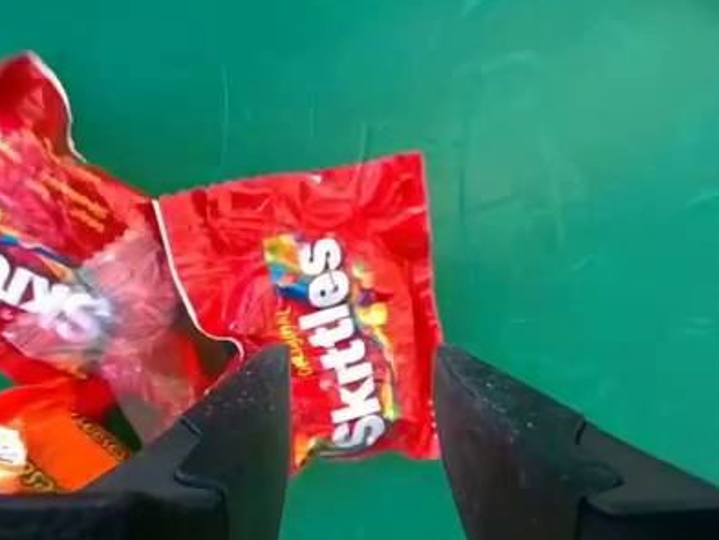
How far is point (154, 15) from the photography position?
0.149m

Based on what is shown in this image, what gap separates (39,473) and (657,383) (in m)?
0.174

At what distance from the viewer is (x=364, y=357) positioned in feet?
0.470

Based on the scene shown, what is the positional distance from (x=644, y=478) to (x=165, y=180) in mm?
128

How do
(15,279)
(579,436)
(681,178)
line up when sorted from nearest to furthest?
(579,436)
(15,279)
(681,178)

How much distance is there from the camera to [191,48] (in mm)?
152

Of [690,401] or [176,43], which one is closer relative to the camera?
[176,43]

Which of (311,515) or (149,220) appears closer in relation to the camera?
(149,220)

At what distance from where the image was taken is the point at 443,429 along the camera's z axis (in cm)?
9.9

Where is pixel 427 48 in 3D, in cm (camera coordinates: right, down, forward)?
(1.8, -6.2, 16.6)

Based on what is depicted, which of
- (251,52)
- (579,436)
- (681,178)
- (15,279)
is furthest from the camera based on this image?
(681,178)

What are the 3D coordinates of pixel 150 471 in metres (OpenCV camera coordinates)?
(-0.022, 0.021, 0.060)

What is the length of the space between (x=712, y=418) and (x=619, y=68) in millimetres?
112

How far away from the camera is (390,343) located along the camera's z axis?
145 millimetres

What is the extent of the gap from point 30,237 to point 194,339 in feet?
0.153

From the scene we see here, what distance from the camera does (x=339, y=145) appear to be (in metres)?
0.162

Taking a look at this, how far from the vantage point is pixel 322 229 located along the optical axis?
0.142 metres

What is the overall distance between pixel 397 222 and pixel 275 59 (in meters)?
0.056

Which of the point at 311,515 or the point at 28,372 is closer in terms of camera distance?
the point at 28,372

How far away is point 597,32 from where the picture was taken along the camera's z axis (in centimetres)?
17.8

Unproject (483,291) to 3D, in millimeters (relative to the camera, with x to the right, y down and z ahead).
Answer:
(35, 6, 175)

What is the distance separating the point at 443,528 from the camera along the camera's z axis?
176 millimetres

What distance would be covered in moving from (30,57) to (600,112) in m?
0.157
